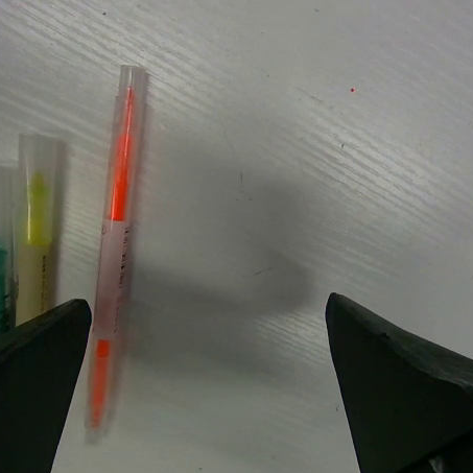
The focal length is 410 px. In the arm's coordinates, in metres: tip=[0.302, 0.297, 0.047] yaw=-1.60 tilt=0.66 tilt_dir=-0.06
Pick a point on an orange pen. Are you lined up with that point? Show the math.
Orange pen: at (129, 103)
Going straight down, the gripper lands at: (207, 294)
Error right in the image: about -0.025 m
Error up in the image: about 0.070 m
Image right, in the arm's axes = (cos(yaw), sin(yaw)) = (cos(-1.60), sin(-1.60)) = (-0.029, -1.000)
Image up, in the arm's axes = (-sin(yaw), cos(yaw)) = (1.000, -0.029)
Move = error right * image right + error up * image up = -0.025 * (-0.029, -1.000) + 0.070 * (1.000, -0.029) = (0.071, 0.023) m
Goal = tip + move = (0.302, 0.297) + (0.071, 0.023) = (0.373, 0.320) m
Length of the move = sqrt(0.071^2 + 0.023^2) = 0.075 m
Lined up (within 0.02 m)? 0.075 >= 0.02, so no
